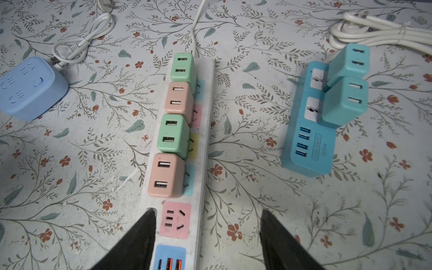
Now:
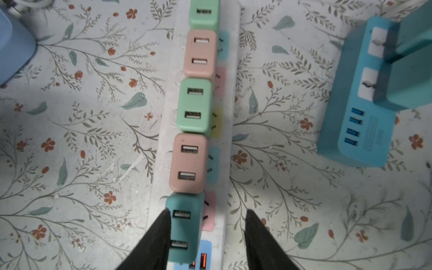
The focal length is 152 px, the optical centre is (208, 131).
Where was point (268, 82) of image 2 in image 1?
[240, 109]
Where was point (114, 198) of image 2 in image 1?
[111, 205]
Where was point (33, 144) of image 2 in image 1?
[53, 161]
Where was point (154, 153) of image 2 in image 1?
[146, 167]
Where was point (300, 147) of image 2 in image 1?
[267, 161]
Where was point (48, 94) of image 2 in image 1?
[71, 122]
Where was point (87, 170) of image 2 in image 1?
[92, 181]
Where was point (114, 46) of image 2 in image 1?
[124, 86]
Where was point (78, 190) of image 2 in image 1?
[82, 198]
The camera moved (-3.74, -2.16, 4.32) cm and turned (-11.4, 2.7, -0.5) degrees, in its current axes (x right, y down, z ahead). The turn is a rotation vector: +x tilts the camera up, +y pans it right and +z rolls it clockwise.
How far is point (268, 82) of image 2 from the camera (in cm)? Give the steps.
Match in image 1: (240, 109)
Lens distortion: small
Without the rotation = (240, 109) rotated by (11.4, -2.7, 0.5) degrees = (234, 77)
Disparity in x = 234 - 268 = -34 px
Pixels from centre = 234 - 208 = 26 px
Depth = (focal length * move right - pixels from centre * move ahead) / disparity = (152 * (-3.74) - 26 * 4.32) / (-34) = (-568.48 - 112.32) / (-34) = -680.8 / (-34) = 20.0 cm
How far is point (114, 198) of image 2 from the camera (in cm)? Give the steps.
Match in image 1: (111, 205)
Lens distortion: small
Without the rotation = (111, 205) rotated by (11.4, -2.7, 0.5) degrees = (108, 171)
Disparity in y = 171 - 198 = -27 px
Pixels from centre = 171 - 131 = 40 px
Depth = (focal length * move down - pixels from centre * move ahead) / disparity = (152 * (-2.16) - 40 * 4.32) / (-27) = (-328.32 - 172.8) / (-27) = -501.12 / (-27) = 18.6 cm
